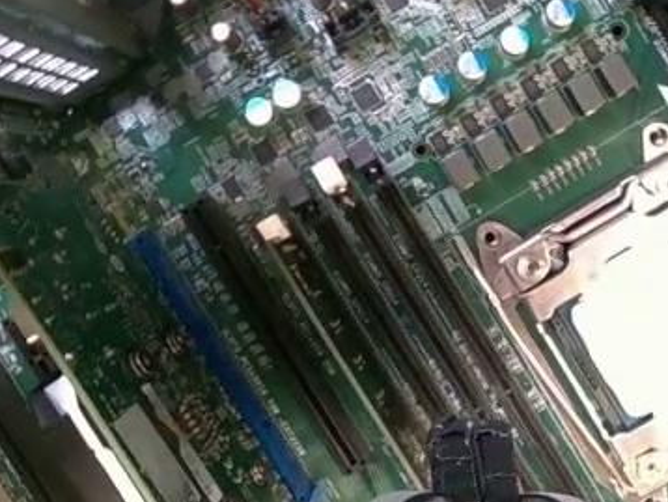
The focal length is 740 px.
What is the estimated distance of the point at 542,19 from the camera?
20.6 cm

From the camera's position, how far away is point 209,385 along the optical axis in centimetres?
20.6

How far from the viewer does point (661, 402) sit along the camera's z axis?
0.671 feet

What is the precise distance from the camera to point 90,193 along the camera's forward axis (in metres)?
0.208

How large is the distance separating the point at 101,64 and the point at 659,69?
0.516 feet

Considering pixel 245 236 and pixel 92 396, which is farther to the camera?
pixel 245 236

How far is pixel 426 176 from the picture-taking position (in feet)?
0.701

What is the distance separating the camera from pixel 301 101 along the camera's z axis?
0.215m

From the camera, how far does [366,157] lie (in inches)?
7.71

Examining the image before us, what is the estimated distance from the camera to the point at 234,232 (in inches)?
8.58

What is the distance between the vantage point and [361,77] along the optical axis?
8.43 inches

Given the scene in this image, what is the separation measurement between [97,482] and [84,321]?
0.268 ft

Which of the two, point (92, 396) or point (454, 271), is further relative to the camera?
point (454, 271)

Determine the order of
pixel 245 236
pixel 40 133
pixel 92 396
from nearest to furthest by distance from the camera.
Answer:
pixel 92 396 → pixel 40 133 → pixel 245 236

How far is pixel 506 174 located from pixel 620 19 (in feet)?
0.183

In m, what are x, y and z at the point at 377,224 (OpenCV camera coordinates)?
(0.013, -0.008, 0.213)

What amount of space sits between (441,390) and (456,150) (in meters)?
0.071

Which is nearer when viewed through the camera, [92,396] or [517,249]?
[92,396]

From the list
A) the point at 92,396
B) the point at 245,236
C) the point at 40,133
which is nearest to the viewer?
the point at 92,396

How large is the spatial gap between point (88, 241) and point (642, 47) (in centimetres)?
16.1

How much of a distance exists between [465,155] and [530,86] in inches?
1.13

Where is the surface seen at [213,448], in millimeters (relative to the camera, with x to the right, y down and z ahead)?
(-29, 49, 187)

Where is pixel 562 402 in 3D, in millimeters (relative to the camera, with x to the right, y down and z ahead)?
(67, 44, 210)
